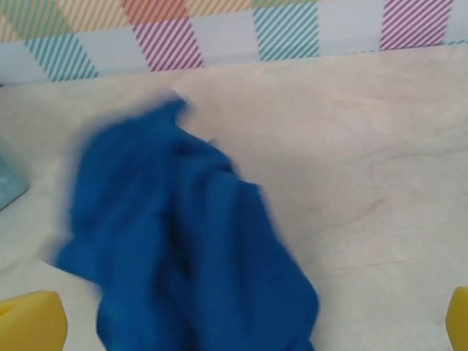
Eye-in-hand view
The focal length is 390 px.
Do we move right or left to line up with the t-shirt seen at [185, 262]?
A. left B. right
A
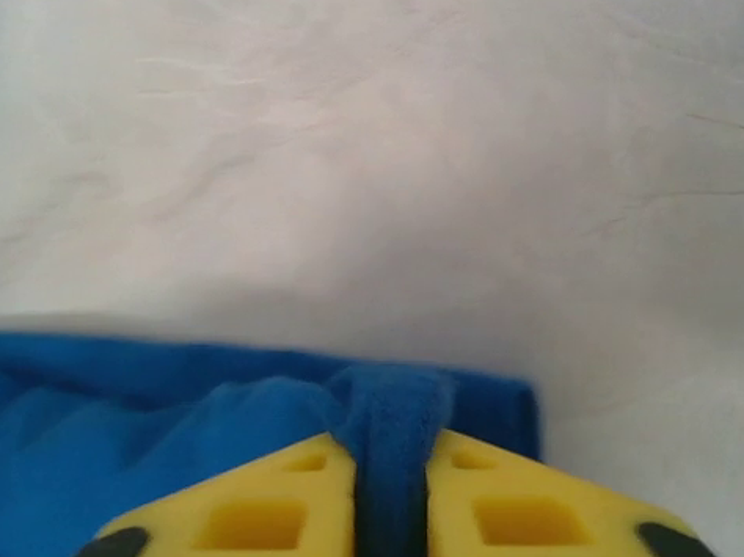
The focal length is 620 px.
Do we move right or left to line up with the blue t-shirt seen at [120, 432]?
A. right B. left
B
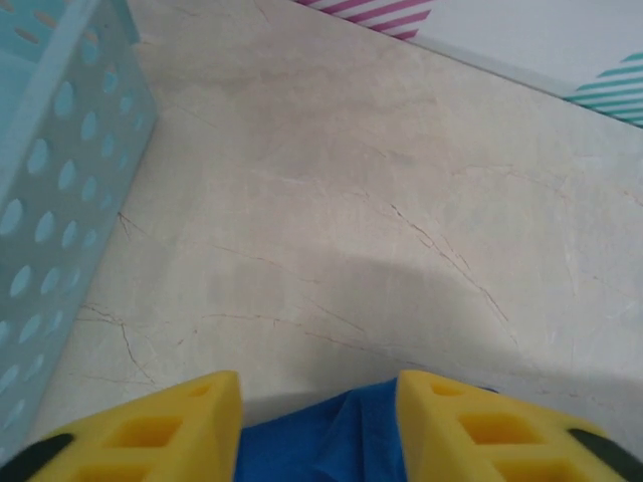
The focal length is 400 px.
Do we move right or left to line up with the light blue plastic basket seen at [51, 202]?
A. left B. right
A
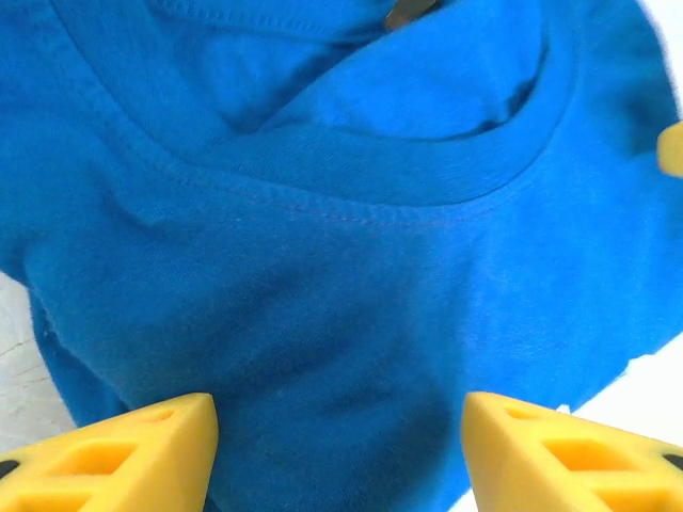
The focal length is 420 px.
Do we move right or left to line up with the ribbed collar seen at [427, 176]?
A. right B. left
A
